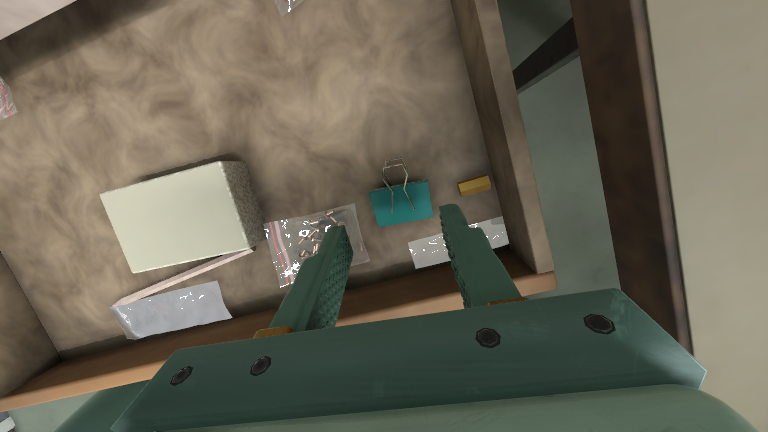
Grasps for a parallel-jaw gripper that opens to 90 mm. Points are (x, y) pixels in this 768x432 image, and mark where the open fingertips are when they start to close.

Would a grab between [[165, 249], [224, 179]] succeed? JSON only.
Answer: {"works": false, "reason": "too_narrow"}

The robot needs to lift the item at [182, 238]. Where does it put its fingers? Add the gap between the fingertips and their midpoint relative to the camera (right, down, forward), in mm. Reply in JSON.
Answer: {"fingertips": [[179, 160], [217, 264]], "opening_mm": 84, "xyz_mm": [-144, -1, 209]}

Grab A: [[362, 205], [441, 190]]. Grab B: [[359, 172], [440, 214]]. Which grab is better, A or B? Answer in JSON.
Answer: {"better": "A", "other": "slips"}

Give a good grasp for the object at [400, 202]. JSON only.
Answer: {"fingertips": [[358, 207], [445, 191]]}

